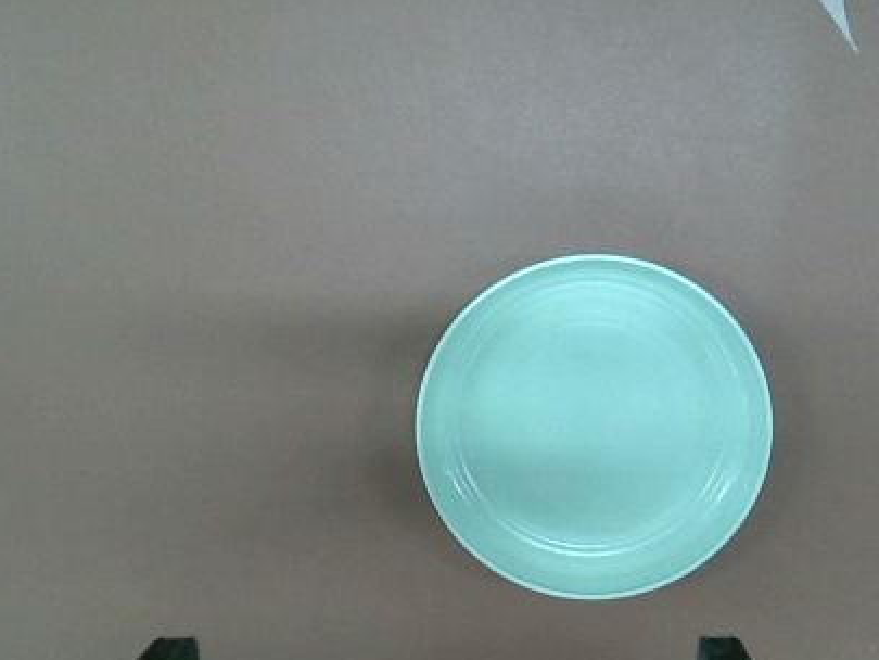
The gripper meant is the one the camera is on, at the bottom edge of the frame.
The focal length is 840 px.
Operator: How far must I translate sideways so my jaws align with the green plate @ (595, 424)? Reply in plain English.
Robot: In the left-right direction, the green plate @ (595, 424) is displaced from the claw by 0.063 m right.
